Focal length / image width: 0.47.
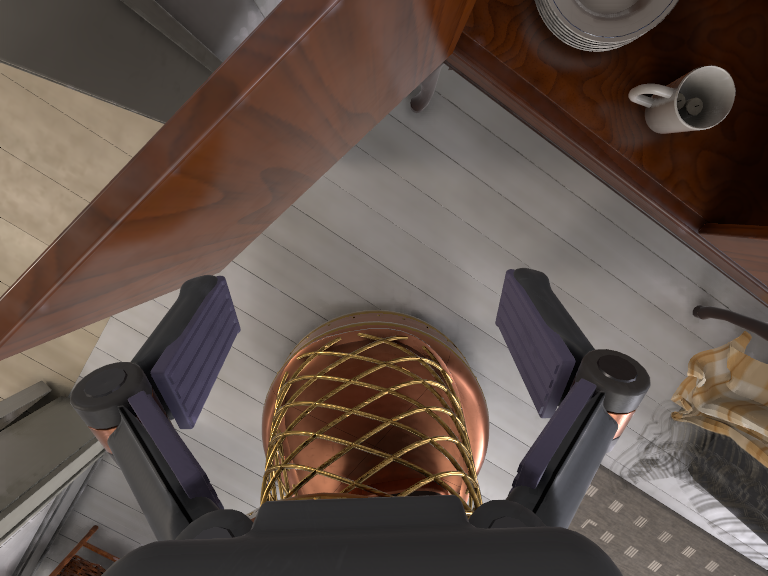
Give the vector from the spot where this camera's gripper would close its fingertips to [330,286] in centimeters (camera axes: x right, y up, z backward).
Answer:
(-13.7, 0.8, -85.9)

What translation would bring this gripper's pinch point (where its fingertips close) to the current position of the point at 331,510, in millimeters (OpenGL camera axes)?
(-2, -30, 79)

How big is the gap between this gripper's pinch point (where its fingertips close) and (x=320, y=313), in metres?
0.893

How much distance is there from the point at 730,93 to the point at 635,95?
101 mm

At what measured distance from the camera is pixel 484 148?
92.1cm

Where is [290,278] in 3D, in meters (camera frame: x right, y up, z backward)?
(-0.248, 0.025, -0.990)

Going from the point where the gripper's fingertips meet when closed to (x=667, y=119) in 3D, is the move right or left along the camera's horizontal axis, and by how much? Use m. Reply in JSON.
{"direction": "right", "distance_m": 0.363}

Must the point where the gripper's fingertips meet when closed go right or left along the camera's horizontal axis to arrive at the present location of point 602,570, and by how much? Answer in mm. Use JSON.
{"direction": "right", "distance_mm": 33}

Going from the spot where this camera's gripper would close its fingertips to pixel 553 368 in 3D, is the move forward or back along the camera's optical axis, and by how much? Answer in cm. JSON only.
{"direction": "back", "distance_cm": 3.9}

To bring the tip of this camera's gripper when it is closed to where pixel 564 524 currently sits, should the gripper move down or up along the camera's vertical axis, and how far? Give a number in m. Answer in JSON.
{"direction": "down", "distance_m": 0.041}

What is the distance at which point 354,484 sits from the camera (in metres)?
0.579

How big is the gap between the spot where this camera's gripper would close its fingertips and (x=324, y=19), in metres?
0.149

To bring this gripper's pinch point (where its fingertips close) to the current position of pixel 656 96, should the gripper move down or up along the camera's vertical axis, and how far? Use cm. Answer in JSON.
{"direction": "up", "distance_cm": 25.4}

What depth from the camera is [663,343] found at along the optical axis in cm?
103.1

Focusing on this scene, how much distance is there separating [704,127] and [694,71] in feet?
0.217

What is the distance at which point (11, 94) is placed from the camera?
89.4 centimetres

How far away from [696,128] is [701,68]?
6.7 centimetres

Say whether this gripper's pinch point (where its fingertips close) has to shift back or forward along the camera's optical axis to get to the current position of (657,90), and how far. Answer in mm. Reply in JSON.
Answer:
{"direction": "forward", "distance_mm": 316}

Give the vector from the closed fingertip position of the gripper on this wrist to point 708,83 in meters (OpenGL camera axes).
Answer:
(0.410, 0.259, -0.329)

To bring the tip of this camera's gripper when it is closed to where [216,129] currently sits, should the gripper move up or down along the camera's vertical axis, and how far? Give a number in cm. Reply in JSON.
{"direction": "up", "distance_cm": 8.8}
